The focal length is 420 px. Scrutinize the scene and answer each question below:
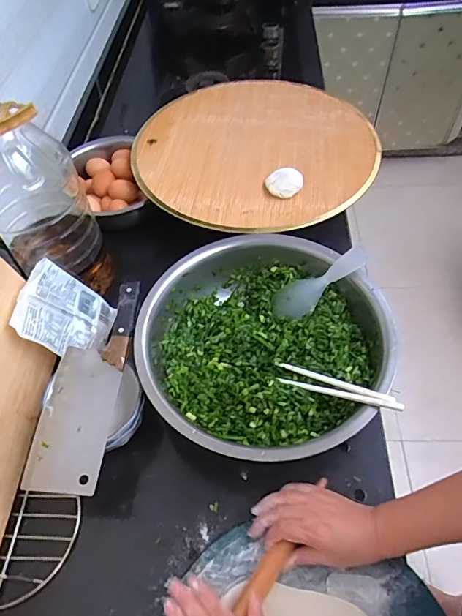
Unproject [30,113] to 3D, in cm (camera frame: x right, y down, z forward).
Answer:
(-23.1, -22.3, 48.4)

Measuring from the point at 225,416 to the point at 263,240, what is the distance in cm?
27.9

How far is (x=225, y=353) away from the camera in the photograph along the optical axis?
0.596m

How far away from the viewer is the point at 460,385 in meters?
1.416

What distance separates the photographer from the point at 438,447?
126.9cm

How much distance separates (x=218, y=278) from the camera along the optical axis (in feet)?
2.273

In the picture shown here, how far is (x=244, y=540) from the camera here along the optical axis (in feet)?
1.661

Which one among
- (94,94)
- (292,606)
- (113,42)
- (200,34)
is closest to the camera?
(292,606)

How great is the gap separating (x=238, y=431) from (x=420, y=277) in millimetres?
1392

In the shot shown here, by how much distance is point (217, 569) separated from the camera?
19.30 inches

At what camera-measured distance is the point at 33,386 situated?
1.976 ft

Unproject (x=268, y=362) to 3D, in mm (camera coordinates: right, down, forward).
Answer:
(52, 75, 580)

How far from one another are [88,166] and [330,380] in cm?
66.8

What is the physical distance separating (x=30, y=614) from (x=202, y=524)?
217mm

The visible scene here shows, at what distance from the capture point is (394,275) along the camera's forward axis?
1686 mm

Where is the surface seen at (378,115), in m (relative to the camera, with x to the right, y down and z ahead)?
(0.644, -0.839, 1.839)

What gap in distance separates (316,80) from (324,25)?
0.336 m

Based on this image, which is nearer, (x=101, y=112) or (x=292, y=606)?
(x=292, y=606)

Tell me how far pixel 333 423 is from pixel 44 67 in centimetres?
88.4

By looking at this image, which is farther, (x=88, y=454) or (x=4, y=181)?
(x=4, y=181)

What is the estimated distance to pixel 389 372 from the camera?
21.33 inches

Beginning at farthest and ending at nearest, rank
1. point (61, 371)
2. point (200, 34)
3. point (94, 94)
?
1. point (200, 34)
2. point (94, 94)
3. point (61, 371)

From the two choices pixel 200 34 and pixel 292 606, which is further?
pixel 200 34
